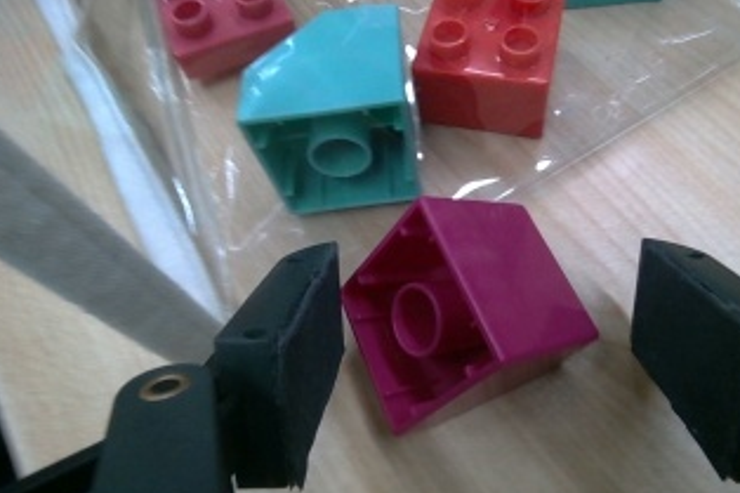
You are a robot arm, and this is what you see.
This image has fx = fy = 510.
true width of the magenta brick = 39mm
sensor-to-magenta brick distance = 78mm
